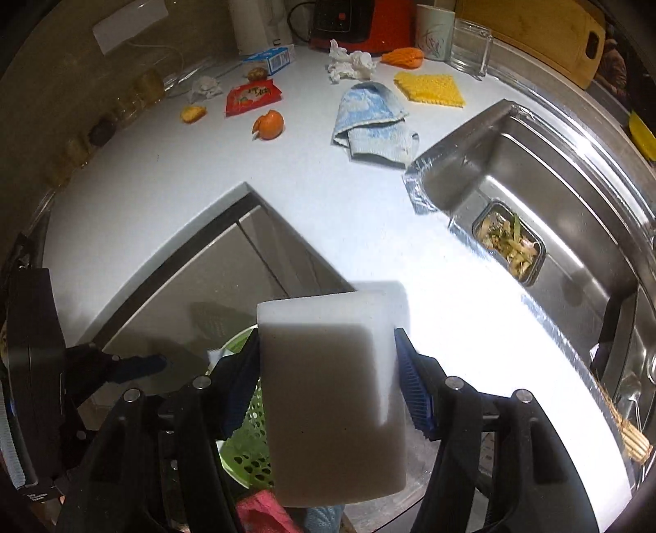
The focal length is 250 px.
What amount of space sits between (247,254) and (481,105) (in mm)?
437

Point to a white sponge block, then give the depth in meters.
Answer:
(332, 394), 0.097 meters

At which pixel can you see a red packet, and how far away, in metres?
[252,96], 0.316 metres

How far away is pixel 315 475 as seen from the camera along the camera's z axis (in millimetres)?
82

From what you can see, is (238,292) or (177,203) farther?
(238,292)

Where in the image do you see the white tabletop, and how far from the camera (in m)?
(312, 172), 0.233 m

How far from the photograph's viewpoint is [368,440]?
8.7cm

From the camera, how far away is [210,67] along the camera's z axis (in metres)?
0.483

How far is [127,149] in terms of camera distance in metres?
0.335

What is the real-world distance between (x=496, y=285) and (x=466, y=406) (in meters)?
0.147

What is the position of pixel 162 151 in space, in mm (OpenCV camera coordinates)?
(-255, -182, 297)

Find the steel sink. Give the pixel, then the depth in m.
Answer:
(533, 197), 0.386 m

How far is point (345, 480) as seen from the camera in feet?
0.262

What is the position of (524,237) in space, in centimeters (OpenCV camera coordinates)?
(40.8, -6.7, 40.5)

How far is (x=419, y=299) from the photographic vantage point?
0.568 feet

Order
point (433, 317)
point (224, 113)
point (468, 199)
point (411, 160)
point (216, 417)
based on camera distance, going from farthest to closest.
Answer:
point (468, 199), point (224, 113), point (411, 160), point (433, 317), point (216, 417)

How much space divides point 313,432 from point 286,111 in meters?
0.352

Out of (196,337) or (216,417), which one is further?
(196,337)

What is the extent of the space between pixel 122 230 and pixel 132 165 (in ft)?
0.507

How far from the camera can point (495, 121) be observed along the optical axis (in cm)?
27.7

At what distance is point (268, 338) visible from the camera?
110 mm
